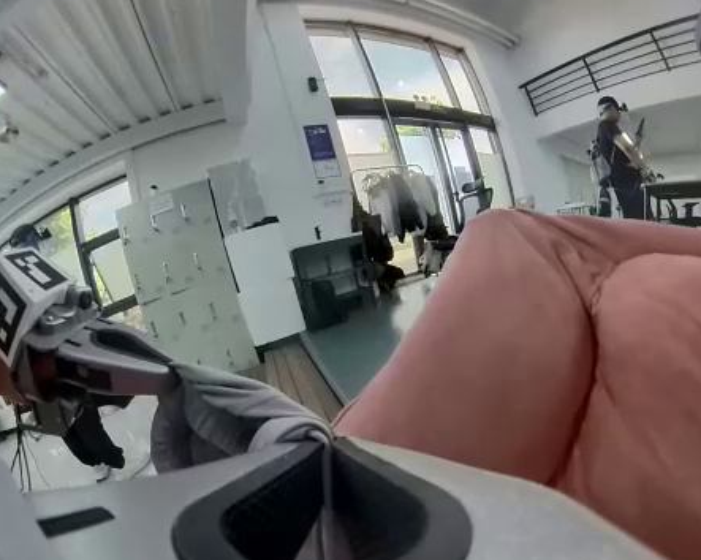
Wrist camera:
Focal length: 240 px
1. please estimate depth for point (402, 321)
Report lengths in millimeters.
approximately 1877 mm
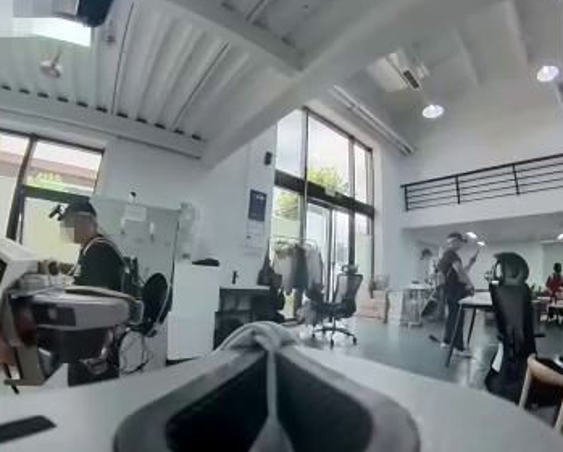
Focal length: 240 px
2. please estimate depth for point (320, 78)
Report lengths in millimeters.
approximately 1548 mm
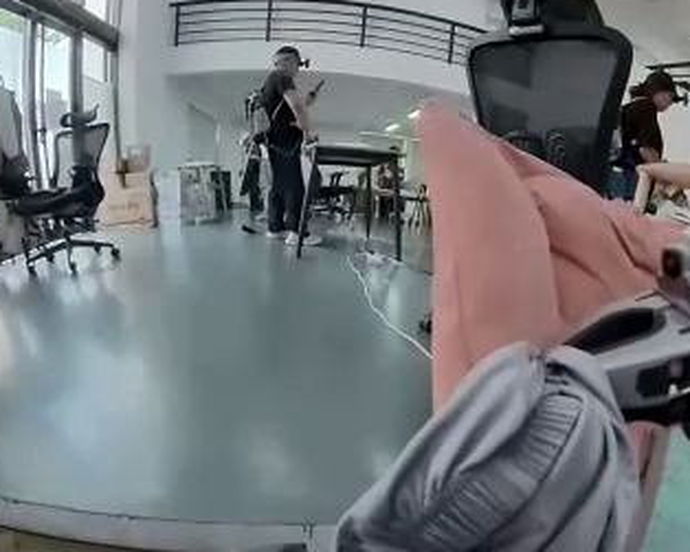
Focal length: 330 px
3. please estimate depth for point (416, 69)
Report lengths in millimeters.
approximately 5267 mm
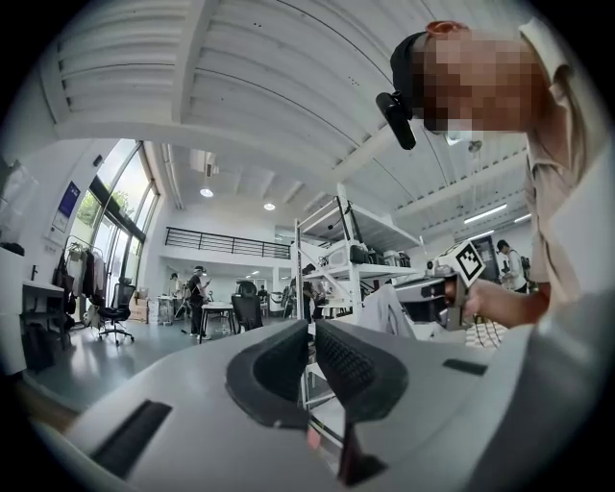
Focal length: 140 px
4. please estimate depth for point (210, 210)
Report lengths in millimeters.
approximately 5823 mm
